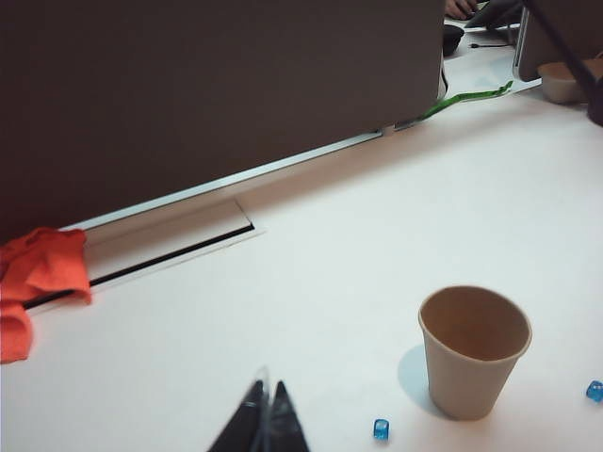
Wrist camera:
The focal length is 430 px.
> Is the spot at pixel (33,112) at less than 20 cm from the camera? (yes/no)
No
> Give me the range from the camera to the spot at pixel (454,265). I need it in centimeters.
49.5 cm
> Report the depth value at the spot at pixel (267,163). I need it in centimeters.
69.2 cm
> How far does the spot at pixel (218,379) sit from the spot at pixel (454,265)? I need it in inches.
11.3 in
